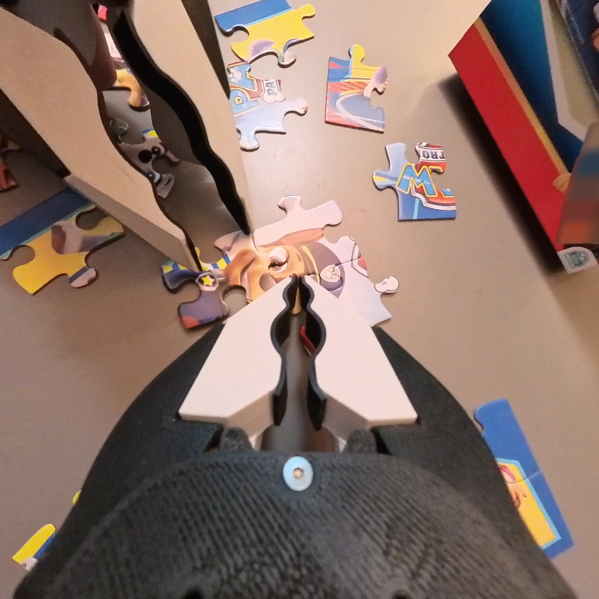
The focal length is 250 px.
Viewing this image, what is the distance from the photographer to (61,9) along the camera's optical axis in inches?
3.32

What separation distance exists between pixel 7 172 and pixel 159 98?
0.356 feet

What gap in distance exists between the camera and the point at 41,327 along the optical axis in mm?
137

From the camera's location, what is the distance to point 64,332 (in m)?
0.138

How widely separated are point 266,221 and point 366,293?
0.079 meters

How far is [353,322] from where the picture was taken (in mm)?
97

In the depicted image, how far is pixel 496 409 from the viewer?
0.158 meters

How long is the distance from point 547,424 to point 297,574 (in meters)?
0.203

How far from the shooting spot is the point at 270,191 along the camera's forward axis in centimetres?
16.6

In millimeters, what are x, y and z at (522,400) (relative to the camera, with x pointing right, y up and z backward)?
(143, -65, -161)

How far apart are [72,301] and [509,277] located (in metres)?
0.277

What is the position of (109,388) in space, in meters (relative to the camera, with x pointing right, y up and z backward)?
(-0.103, -0.048, -0.136)

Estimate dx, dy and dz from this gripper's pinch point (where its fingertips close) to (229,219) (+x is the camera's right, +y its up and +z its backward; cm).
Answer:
(-4.5, 3.6, -0.7)

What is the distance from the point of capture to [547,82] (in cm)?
15.0

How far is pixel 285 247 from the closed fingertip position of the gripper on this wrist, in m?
0.022

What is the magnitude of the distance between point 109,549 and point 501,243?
0.238m

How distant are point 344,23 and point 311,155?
12.2 cm

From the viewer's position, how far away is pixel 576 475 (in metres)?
0.156

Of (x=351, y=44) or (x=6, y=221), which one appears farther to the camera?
(x=351, y=44)

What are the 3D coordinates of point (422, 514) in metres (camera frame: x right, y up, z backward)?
(0.022, -0.038, -0.045)

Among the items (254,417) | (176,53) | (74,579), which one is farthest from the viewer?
(176,53)

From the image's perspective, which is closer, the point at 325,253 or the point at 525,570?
the point at 525,570

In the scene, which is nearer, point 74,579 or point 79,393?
point 74,579

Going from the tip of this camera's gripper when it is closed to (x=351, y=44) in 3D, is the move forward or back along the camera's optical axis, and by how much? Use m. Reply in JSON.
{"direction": "forward", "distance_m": 0.042}

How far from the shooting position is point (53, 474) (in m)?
0.126

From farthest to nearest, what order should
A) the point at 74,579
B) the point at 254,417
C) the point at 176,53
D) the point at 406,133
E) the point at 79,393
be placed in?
the point at 406,133, the point at 79,393, the point at 176,53, the point at 254,417, the point at 74,579

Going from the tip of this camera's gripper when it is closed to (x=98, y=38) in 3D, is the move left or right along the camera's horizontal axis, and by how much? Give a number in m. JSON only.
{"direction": "left", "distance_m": 0.093}
